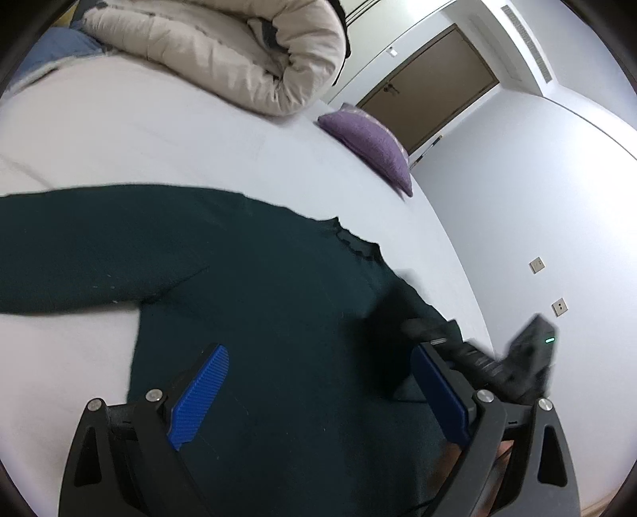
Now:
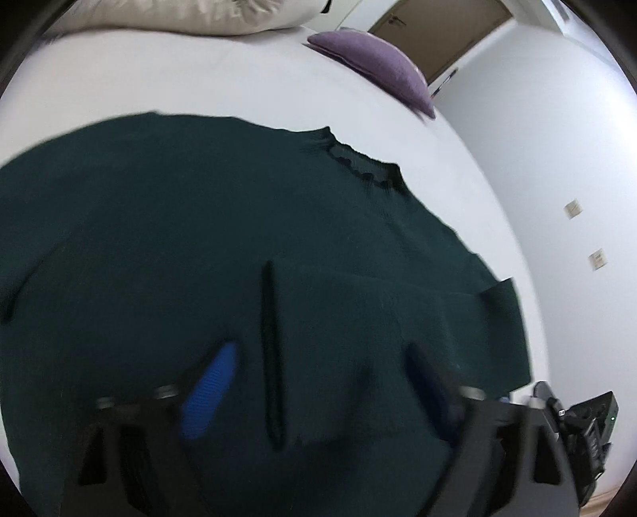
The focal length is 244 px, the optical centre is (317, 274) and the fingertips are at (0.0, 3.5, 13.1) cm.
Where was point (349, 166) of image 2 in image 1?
[348, 245]
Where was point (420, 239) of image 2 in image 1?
[390, 294]
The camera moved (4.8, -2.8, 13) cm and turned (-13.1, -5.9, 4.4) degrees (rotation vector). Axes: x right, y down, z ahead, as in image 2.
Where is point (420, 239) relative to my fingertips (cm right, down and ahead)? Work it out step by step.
Match in image 1: (390, 294)
Lens distortion: small
With the camera's turn undone = (390, 294) rotated by (13.1, 5.9, -4.4) degrees = (419, 231)
Disparity in y = 231 - 239 = -8 px, too small to triangulate
Depth by eye ≈ 22.5 cm
Right of the camera ≈ 10.2 cm
Down from the camera ≈ -3.4 cm
Offset = (right, down, depth) - fingertips = (10.2, -3.4, 22.5) - (0.0, 3.5, 13.1) = (10.2, -6.9, 9.4) cm
Would the fingertips close on that exact spot? no
